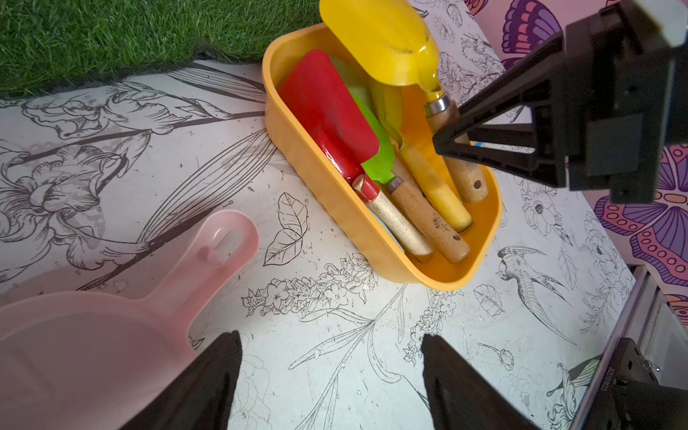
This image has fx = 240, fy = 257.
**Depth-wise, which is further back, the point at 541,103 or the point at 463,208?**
Farther: the point at 463,208

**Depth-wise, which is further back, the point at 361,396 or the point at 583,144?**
Farther: the point at 361,396

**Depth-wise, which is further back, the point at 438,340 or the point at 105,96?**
Farther: the point at 105,96

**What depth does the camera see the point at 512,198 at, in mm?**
I'd estimate 367 millimetres.

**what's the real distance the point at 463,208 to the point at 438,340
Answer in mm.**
Best guess: 188 millimetres.

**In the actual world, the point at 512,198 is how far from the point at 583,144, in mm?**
My estimate is 301 millimetres.

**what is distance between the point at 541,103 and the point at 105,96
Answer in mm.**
Roughly 299 millimetres.

